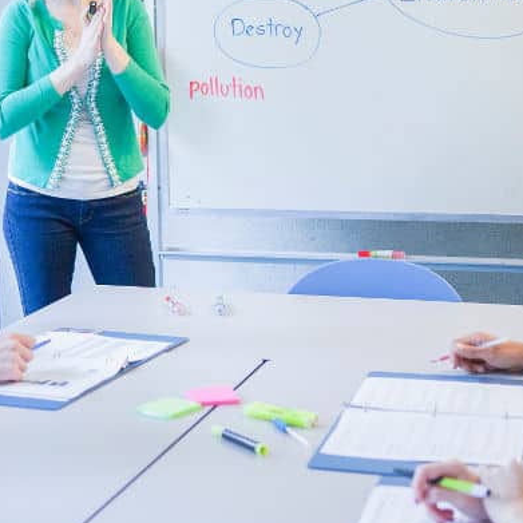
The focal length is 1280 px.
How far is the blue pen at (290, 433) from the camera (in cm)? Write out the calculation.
Opposite edges: (270, 420), (310, 445)
Physical size across the line of sight ≈ 6.3 cm
Apparent size = √((310 − 270)² + (445 − 420)²) = 47 px
Distance = focal length × physical size / apparent size = 1280 × 6.3 / 47 = 171.6 cm
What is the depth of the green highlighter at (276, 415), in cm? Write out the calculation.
Opposite edges: (243, 407), (318, 422)
Physical size across the line of sight ≈ 10.5 cm
Apparent size = √((318 − 243)² + (422 − 407)²) = 76 px
Distance = focal length × physical size / apparent size = 1280 × 10.5 / 76 = 176.8 cm
